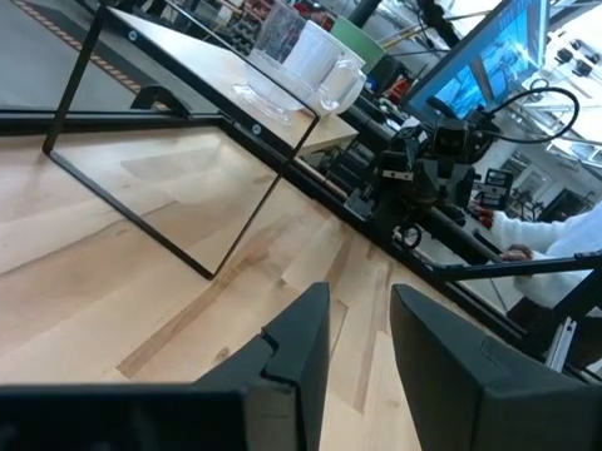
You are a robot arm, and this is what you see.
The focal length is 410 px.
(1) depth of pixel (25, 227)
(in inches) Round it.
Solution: 13 in
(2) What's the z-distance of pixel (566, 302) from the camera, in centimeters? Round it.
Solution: 69 cm
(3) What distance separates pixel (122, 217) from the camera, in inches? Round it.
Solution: 16 in
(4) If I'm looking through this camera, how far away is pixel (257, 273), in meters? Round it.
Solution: 0.46 m
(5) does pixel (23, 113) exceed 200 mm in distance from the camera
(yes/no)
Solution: yes
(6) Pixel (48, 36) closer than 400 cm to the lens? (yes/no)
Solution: yes
